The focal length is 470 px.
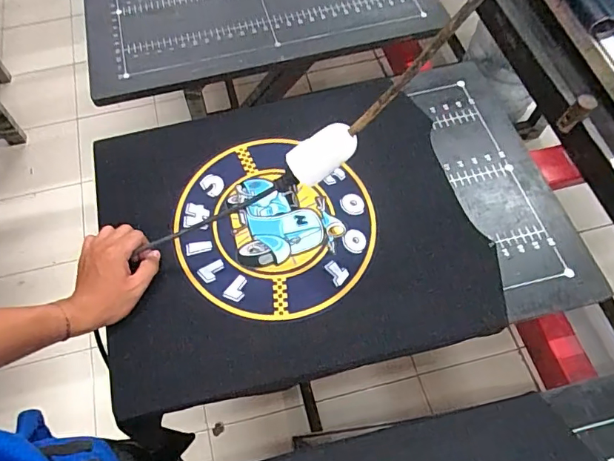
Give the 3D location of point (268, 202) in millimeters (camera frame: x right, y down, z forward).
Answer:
(-53, -38, 639)

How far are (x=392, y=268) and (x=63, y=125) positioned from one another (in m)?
1.854

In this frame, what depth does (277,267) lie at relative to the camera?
0.594 m

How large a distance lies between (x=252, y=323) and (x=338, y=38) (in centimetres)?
51.9

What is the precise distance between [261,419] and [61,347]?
0.666 m

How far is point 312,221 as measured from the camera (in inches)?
24.75

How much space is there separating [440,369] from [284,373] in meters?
0.981

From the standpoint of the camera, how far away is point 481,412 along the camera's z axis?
1.719 feet

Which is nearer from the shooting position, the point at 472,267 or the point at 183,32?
the point at 472,267

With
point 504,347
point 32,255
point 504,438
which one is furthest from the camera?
point 32,255

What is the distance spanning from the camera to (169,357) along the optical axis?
53.8 centimetres

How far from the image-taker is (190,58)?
784 mm

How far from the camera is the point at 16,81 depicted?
2182 millimetres

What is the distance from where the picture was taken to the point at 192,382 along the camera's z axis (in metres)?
0.533

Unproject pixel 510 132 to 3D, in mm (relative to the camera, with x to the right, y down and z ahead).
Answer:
(291, -141, 702)

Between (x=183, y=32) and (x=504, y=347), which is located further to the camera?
(x=504, y=347)

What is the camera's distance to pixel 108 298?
0.534m

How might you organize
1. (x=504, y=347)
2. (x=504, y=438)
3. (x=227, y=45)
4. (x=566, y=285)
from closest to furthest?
(x=504, y=438), (x=566, y=285), (x=227, y=45), (x=504, y=347)

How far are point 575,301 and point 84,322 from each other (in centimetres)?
57.4

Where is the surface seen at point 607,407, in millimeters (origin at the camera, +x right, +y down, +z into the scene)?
(321, 190, 532)

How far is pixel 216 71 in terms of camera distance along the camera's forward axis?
792 millimetres

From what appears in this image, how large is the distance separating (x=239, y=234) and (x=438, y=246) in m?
0.257

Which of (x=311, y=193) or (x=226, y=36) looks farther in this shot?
(x=226, y=36)
